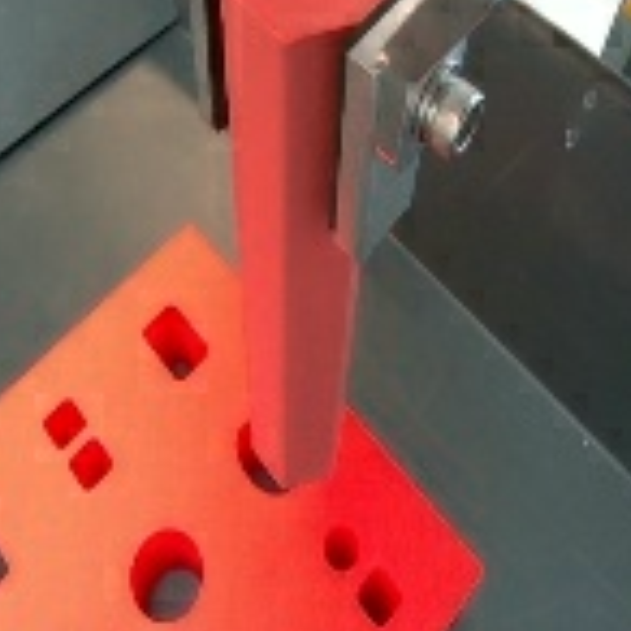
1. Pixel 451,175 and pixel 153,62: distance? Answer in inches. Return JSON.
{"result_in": 10.4}
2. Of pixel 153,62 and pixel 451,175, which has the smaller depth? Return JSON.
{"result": "pixel 451,175"}
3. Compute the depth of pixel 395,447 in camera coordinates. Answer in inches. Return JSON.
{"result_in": 16.6}
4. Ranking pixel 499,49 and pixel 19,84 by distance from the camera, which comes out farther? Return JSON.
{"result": "pixel 19,84"}
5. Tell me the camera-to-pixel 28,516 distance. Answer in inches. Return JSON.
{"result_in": 13.2}
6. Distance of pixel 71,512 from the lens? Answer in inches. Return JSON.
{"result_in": 13.3}
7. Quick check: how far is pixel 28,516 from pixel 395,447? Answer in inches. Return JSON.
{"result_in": 8.4}
